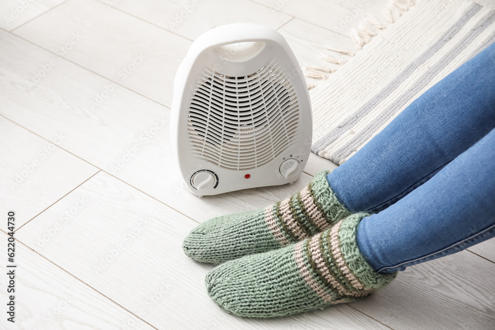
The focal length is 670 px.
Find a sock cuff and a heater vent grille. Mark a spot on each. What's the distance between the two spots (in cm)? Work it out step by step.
Sock cuff: pixel (356, 255), depth ≈ 82.0 cm
Heater vent grille: pixel (243, 117), depth ≈ 94.9 cm
Difference in the image plane ≈ 22.6 cm
Depth difference = 94.9 − 82.0 = 12.9 cm
Straight-line distance = √(difference in the image plane² + depth difference²) = √(22.6² + 12.9²) = 26.0 cm
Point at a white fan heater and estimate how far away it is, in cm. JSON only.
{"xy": [240, 111], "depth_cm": 94.3}
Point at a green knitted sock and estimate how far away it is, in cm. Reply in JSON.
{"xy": [298, 275], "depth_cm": 87.4}
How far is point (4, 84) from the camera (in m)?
1.267
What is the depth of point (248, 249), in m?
0.952
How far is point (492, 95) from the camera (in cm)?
79.8
